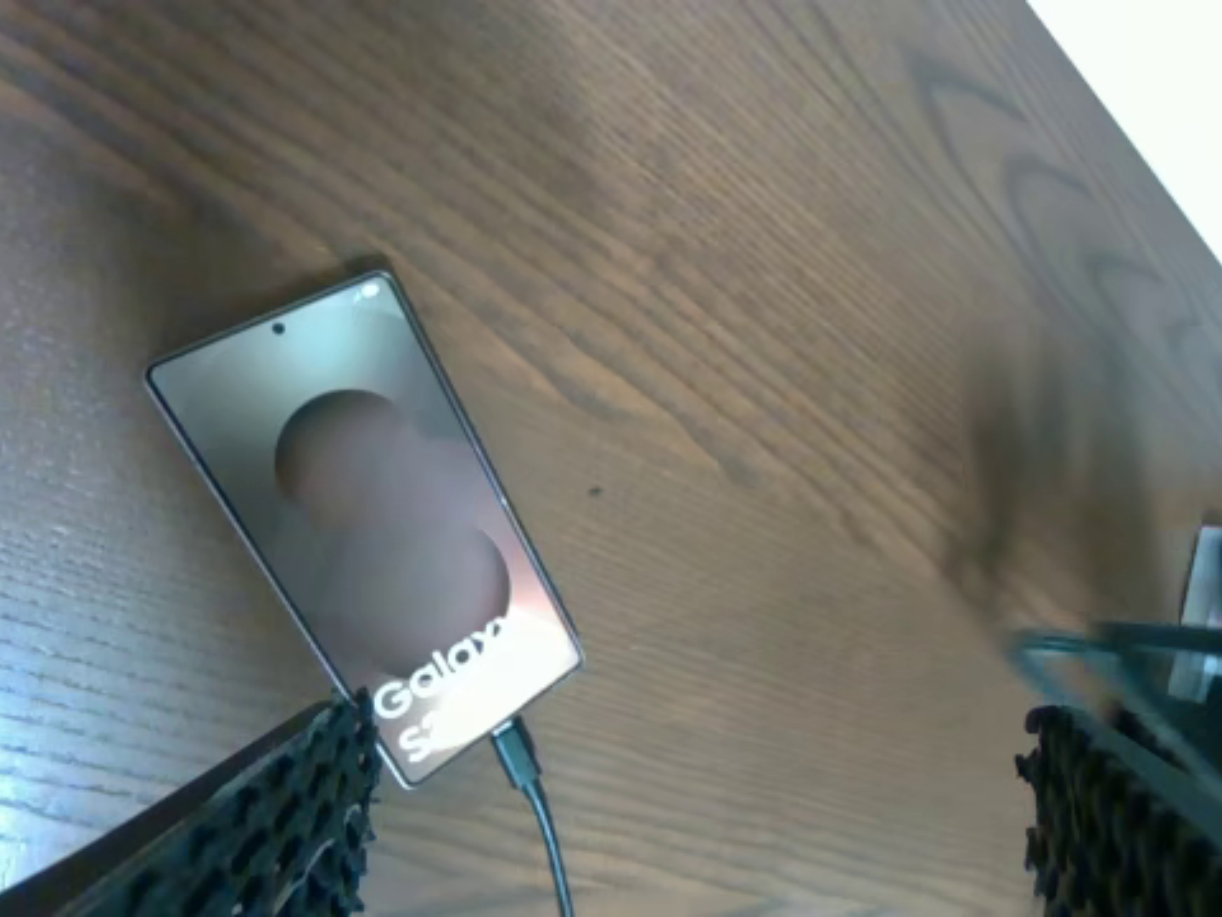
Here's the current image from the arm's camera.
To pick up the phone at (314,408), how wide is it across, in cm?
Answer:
7.7
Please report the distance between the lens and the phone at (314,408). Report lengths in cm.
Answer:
25.8
